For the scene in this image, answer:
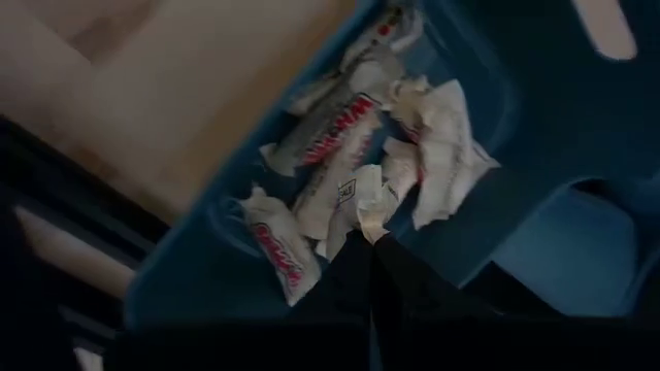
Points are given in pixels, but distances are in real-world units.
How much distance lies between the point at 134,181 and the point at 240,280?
7.4cm

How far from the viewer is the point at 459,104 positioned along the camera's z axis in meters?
0.162

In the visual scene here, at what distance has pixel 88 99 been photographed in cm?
14.8

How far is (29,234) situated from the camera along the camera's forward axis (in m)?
0.159

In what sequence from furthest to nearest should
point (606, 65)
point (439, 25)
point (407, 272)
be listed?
point (439, 25) > point (606, 65) > point (407, 272)

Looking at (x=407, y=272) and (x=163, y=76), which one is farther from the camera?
(x=163, y=76)

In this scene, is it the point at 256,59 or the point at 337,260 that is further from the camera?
the point at 256,59

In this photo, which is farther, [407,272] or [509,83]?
[509,83]

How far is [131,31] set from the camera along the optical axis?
0.465 feet

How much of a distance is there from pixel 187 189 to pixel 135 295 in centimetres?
7.9

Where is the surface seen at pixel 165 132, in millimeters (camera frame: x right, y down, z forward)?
(-81, -27, 162)

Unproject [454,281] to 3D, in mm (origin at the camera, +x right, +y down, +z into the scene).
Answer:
(67, 51, 183)

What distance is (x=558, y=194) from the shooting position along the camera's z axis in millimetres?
170

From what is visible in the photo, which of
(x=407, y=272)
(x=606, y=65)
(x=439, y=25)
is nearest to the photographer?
(x=407, y=272)

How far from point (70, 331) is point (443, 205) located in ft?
0.682

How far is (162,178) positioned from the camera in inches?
6.71

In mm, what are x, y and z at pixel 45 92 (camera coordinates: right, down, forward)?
(-124, -42, 143)

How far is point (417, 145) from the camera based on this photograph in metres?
0.183

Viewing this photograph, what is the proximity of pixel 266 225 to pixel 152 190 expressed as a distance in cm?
6.2

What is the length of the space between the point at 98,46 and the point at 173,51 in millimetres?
30

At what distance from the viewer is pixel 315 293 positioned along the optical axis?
0.215 feet

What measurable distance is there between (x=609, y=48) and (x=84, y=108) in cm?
29.3

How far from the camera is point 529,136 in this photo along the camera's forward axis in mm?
191
